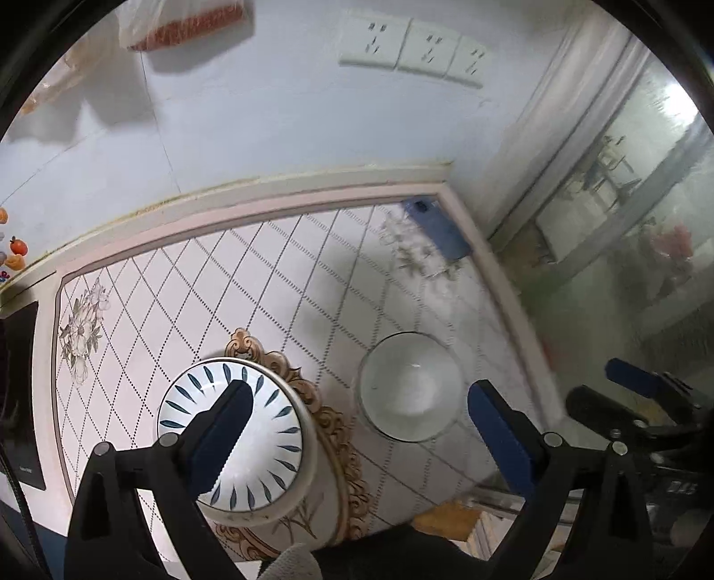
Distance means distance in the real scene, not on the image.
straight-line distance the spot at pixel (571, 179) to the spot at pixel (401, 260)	376 mm
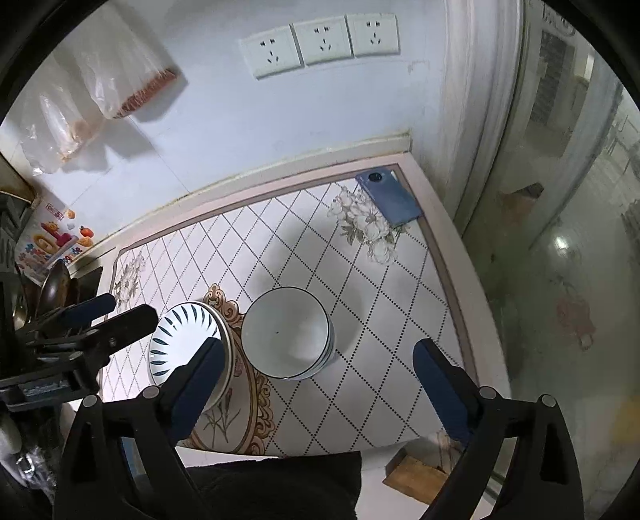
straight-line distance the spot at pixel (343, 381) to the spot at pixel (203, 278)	343 mm
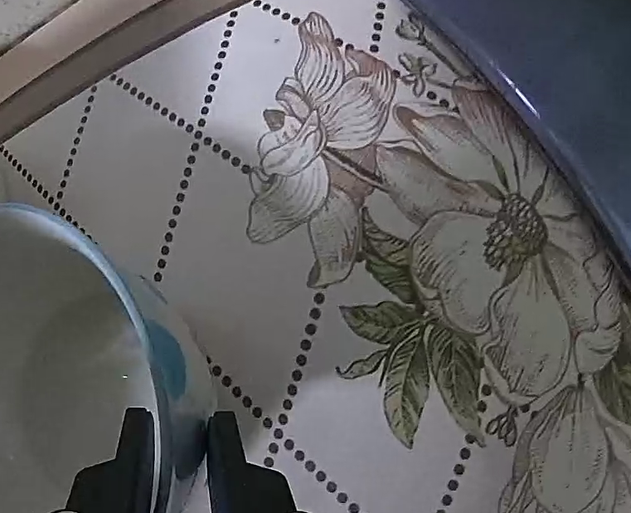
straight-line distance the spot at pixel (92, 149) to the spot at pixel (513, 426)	183 mm
